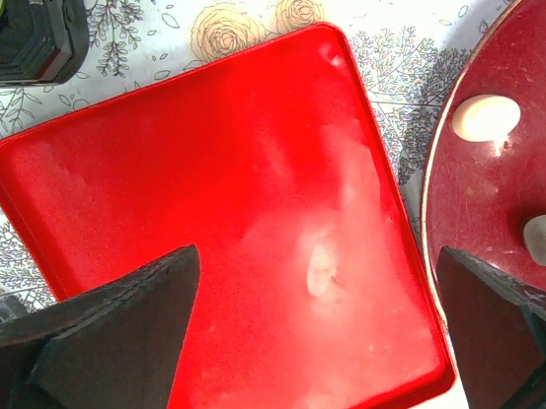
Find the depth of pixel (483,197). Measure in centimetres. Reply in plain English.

The distance between the lens and pixel (483,197) is 25.0cm.

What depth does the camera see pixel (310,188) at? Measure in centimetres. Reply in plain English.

From the viewpoint of this photo, pixel (310,188) is 24.9cm away.

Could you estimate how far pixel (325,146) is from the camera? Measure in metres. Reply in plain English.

In camera coordinates, pixel (325,146) has a depth of 0.244m.

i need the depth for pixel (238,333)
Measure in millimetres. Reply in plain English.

Pixel (238,333) sits 267mm from the camera.

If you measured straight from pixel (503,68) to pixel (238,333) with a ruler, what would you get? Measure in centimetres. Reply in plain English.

In the real scene, pixel (503,68) and pixel (238,333) are separated by 22.6cm, point to point.

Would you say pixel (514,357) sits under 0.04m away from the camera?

No.

